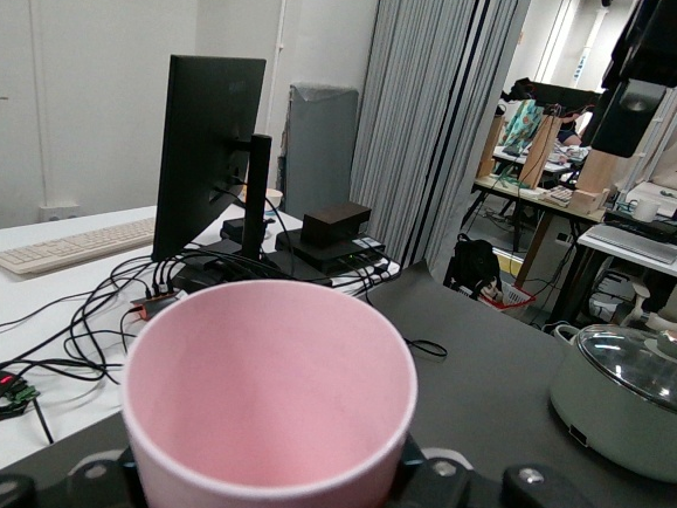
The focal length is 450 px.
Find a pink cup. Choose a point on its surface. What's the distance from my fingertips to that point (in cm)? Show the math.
Where the fingertips would meet: pixel (278, 439), depth ≈ 16.4 cm
Pink cup: pixel (270, 391), depth ≈ 15.4 cm
Ahead = object depth - fingertip depth = 15.4 - 16.4 = -1.0 cm
Right of the fingertips ≈ -0.2 cm
Down from the fingertips ≈ -2.0 cm
Straight-line distance = sqrt(ahead^2 + right^2 + down^2) = sqrt((-1.0)^2 + (-0.2)^2 + (-2.0)^2) = 2.2 cm
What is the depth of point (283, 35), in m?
2.07
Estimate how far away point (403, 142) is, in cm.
239.8
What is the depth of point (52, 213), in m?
2.19
